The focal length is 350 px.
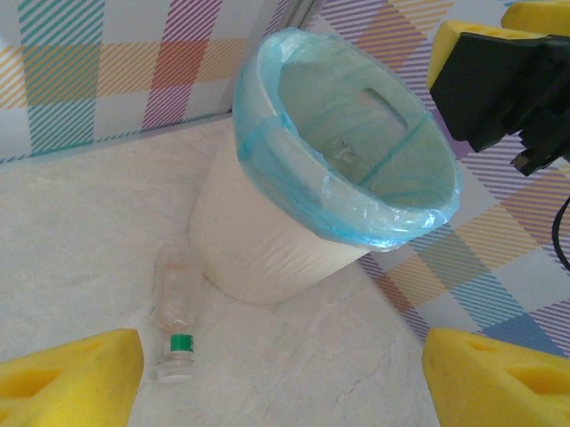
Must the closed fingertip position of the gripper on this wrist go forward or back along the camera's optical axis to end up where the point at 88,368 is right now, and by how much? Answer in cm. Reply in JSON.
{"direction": "back", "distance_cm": 2.4}

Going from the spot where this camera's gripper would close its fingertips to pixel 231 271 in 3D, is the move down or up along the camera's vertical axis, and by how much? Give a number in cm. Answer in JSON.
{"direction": "down", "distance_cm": 4.1}

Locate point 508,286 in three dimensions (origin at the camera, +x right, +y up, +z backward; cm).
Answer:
(38.0, -12.0, -57.4)

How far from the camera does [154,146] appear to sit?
0.60 m

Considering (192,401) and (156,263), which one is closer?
(192,401)

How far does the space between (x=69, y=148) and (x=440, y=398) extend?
60.5cm

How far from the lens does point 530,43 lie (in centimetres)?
16.0

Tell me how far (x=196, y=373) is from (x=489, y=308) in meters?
0.50

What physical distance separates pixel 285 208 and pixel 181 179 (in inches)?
12.64

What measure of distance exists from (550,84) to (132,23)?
1.515 feet

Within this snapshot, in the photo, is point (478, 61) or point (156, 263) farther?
point (156, 263)

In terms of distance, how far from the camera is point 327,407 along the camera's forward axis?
0.49m

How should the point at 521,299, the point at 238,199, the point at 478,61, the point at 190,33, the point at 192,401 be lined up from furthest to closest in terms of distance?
1. the point at 521,299
2. the point at 190,33
3. the point at 192,401
4. the point at 238,199
5. the point at 478,61

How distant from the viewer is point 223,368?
45.7cm

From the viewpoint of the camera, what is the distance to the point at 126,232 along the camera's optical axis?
1.623ft

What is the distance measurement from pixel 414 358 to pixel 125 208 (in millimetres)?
548

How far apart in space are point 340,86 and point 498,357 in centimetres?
46.6

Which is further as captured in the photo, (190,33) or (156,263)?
(190,33)

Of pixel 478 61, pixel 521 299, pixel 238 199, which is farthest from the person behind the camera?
pixel 521 299

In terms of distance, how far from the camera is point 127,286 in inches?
17.94

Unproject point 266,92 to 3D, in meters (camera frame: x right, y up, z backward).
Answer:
(-0.011, 0.106, -0.304)

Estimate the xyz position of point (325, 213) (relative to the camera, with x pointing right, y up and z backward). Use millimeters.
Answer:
(40, 1, -306)

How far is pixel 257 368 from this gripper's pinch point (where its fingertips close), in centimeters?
42.4

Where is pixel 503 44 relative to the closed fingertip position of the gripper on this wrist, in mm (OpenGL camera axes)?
(105, 116, -71)

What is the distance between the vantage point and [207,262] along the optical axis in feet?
1.60

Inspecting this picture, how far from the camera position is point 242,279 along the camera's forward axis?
468 millimetres

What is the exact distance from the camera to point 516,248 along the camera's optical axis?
546 mm
